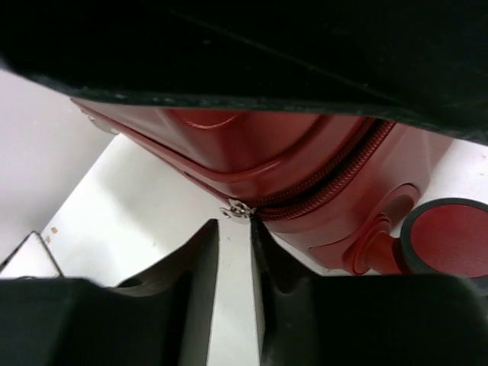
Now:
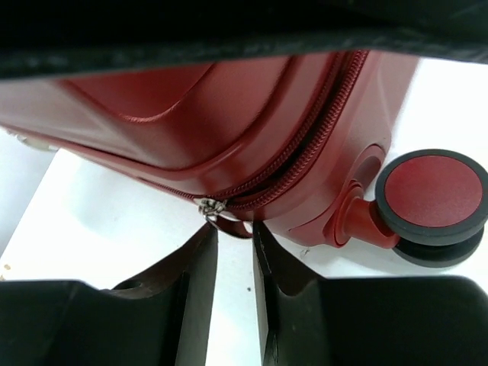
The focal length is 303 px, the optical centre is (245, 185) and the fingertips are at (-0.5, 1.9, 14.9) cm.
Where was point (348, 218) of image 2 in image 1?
[369, 249]
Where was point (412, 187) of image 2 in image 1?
[438, 232]
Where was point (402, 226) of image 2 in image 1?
[420, 268]
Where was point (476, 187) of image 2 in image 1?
out of view
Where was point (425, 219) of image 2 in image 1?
[445, 267]
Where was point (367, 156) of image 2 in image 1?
[400, 194]
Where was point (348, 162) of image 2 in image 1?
[378, 195]
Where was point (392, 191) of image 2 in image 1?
[417, 232]
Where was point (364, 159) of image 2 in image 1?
[395, 196]
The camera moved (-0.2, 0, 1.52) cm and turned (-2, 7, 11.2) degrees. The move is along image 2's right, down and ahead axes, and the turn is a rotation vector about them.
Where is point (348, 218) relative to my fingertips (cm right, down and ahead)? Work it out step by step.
Match in image 1: (369, 249)
Lens distortion: small
Corrected for the turn = (369, 249) rotated by (2, -7, -11.2) degrees = (336, 215)
Shift in x = 336 - 348 = -12 px
Pixels from centre = 336 - 245 = 91 px
Depth = (focal length * move right - pixels from centre * move ahead) / shift = (303 * (-0.2) - 91 * 1.52) / (-12) = (-60.6 - 138.32) / (-12) = -198.92 / (-12) = 16.6 cm
Right of the camera = (x - centre x) * depth / focal length = (348 - 245) * 16.6 / 303 = 5.6 cm
Down from the camera = (y - centre y) * depth / focal length = (218 - 185) * 16.6 / 303 = 1.8 cm
Offset = (right, down, depth) - fingertips = (5.6, 1.8, 16.6) - (-0.5, 1.9, 14.9) = (6.1, -0.1, 1.7) cm
Is that point where the fingertips would close? no
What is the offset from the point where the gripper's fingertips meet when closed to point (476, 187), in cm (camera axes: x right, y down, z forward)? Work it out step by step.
Match in image 1: out of view, so can't triangulate
Estimated depth: about 14.8 cm
Right of the camera: about 11.5 cm
Down from the camera: about 0.1 cm
Offset = (right, down, depth) - fingertips = (11.5, 0.1, 14.8) - (-0.5, 1.9, 14.9) = (12.0, -1.8, -0.1) cm
Is that point where the fingertips would close? no
